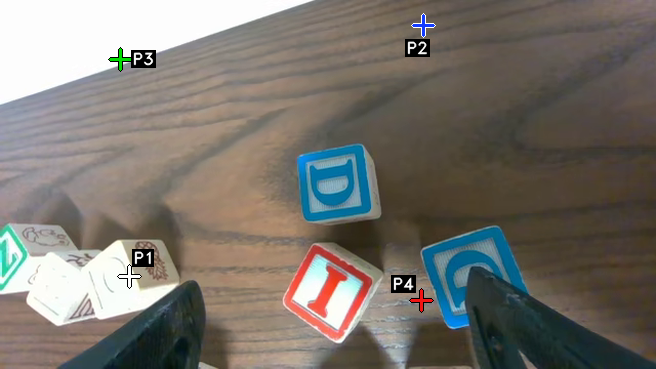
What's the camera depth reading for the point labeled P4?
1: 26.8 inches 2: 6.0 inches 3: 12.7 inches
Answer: 2
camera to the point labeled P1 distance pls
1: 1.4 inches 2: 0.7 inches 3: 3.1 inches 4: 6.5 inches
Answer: 4
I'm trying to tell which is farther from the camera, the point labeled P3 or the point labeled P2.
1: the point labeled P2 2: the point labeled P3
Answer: 2
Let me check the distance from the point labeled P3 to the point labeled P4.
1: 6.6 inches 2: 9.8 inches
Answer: 2
